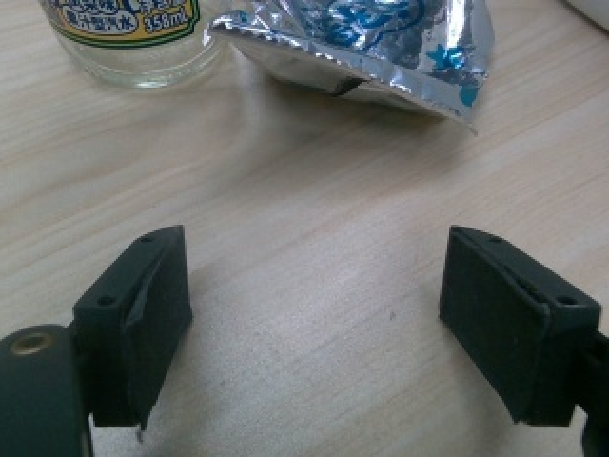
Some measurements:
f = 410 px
lens-to-spot at [573, 181] distance: 5.4 inches.
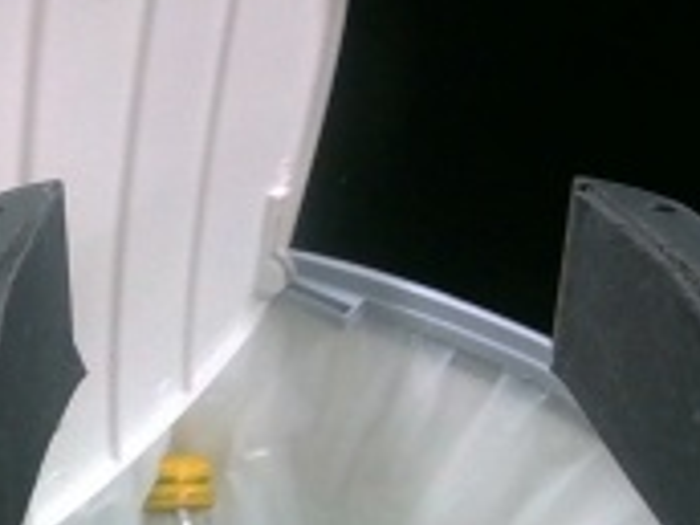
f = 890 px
lens-to-spot at [168, 270] distance: 8.9 inches.
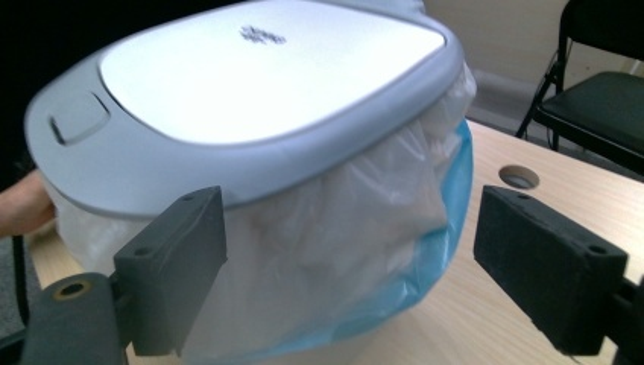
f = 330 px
lens-to-spot at [526, 81] distance: 55.3 inches.
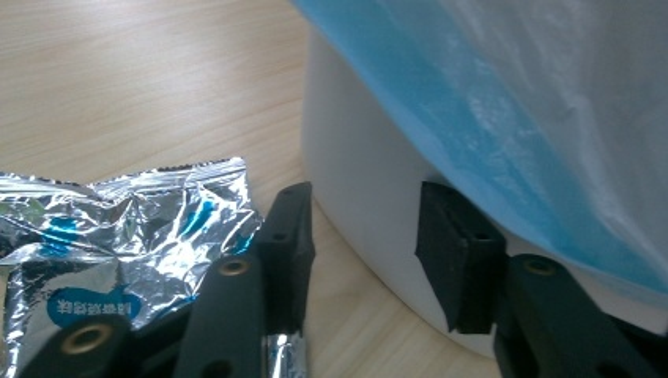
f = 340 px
lens-to-crumpled foil packet at [118, 229] distance: 6.0 inches.
